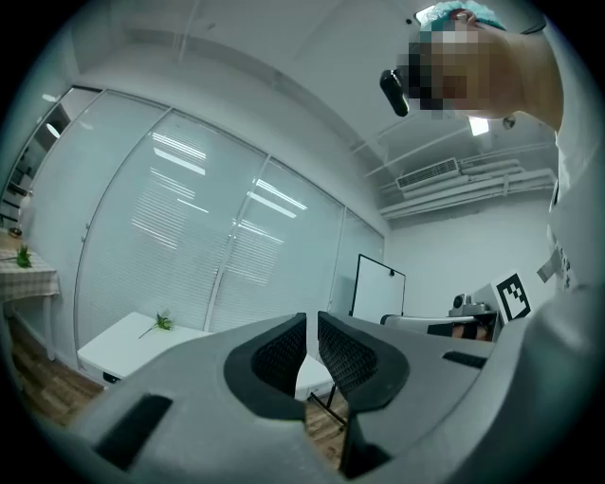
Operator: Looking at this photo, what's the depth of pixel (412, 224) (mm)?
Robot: 2128 millimetres
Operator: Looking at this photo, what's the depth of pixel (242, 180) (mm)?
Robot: 1101 millimetres
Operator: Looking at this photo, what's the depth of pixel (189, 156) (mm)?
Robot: 858 millimetres
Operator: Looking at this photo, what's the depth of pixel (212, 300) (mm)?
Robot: 862 millimetres
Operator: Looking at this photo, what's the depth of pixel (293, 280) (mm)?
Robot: 1258 millimetres
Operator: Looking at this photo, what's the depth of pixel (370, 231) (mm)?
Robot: 2053 millimetres
